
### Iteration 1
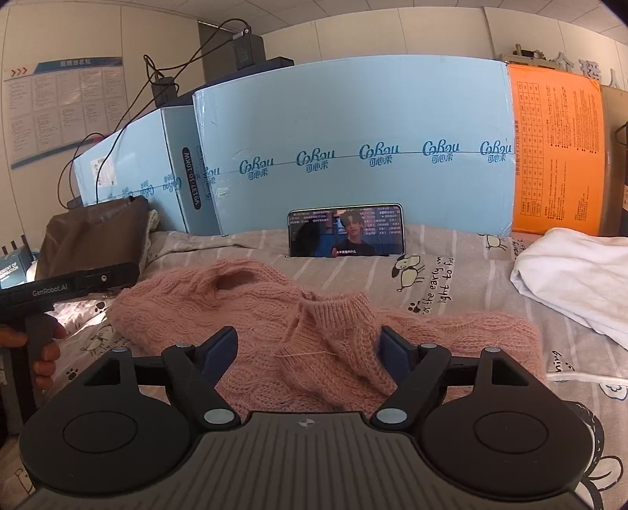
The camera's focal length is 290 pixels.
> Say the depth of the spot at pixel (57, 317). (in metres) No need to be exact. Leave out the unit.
0.33

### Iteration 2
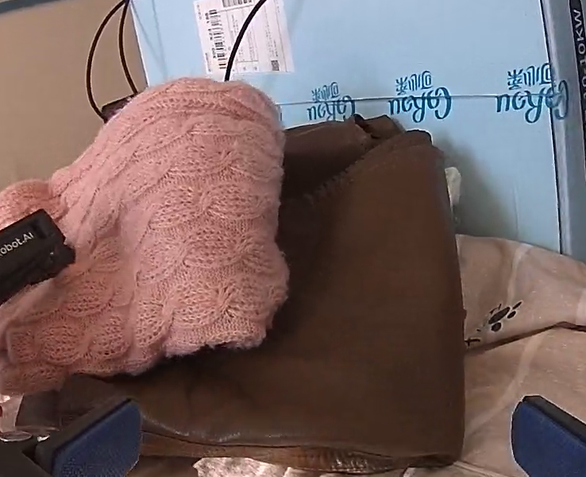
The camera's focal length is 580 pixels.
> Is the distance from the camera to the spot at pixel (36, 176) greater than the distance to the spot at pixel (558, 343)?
yes
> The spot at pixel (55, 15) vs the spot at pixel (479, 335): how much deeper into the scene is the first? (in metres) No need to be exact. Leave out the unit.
1.53
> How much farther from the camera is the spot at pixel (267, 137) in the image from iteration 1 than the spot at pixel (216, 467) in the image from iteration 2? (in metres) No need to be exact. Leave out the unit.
0.12
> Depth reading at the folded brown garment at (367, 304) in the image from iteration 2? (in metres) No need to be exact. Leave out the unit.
0.26
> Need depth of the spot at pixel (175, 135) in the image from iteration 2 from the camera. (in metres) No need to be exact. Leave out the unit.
0.28
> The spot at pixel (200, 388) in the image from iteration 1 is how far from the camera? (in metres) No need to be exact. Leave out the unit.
0.07
